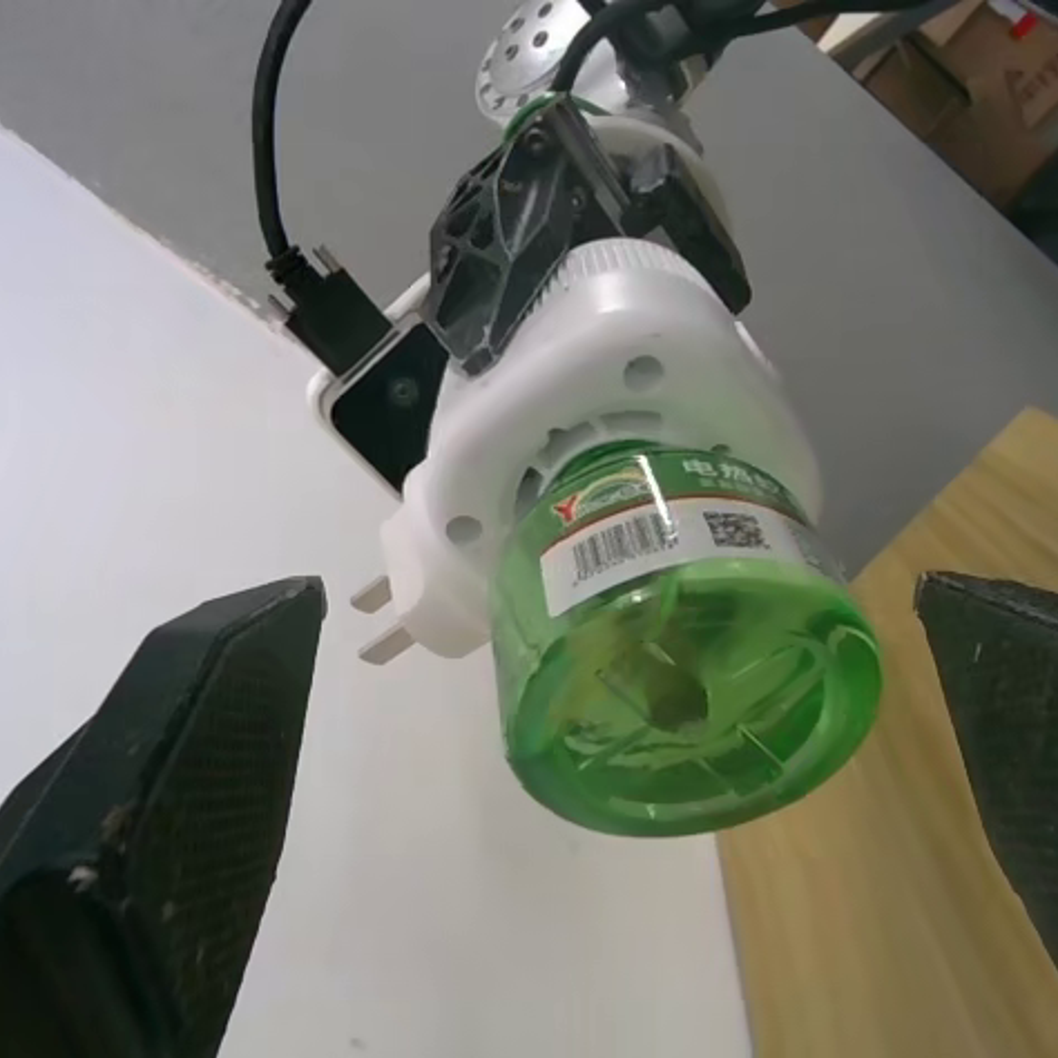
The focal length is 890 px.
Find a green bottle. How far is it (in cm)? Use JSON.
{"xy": [690, 664], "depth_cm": 9.7}
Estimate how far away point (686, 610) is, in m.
0.093
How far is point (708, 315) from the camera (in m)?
0.124
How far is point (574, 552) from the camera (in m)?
0.101
